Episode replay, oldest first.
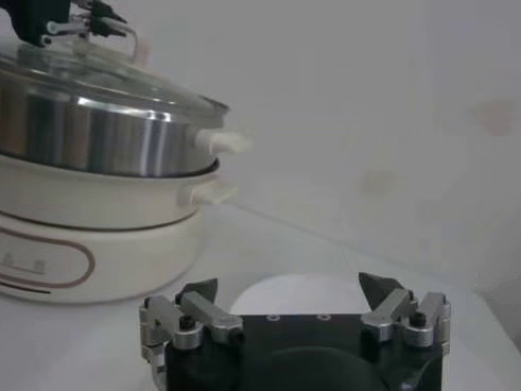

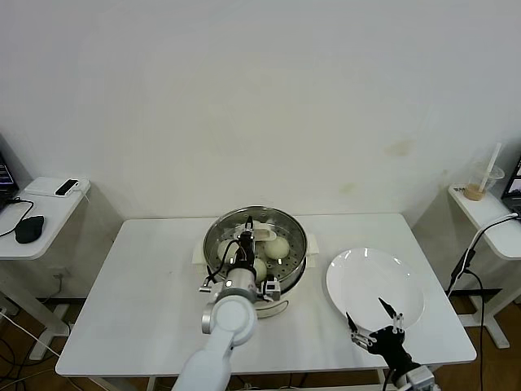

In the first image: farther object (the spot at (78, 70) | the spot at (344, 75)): The spot at (344, 75).
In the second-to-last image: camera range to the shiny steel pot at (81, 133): 29.8cm.
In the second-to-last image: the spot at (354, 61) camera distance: 63.3cm.
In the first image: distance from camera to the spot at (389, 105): 63.0cm.
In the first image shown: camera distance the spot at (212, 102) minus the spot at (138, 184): 17.6cm.
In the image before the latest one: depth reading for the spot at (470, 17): 56.2cm.
